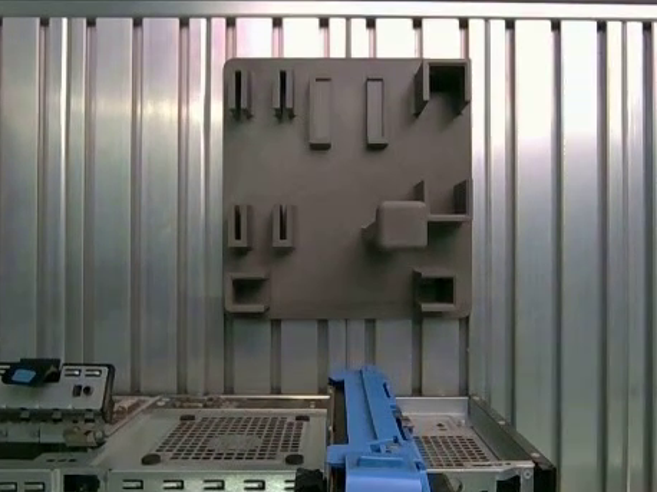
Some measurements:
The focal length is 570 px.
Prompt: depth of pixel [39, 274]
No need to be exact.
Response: 48 cm

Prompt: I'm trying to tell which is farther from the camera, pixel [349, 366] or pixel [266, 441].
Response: pixel [349, 366]

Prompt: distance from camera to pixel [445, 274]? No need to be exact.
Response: 43 cm

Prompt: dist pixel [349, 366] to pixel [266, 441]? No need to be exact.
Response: 14 cm

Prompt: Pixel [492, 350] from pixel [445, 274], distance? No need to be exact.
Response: 9 cm

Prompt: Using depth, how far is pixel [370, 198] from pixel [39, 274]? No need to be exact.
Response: 29 cm

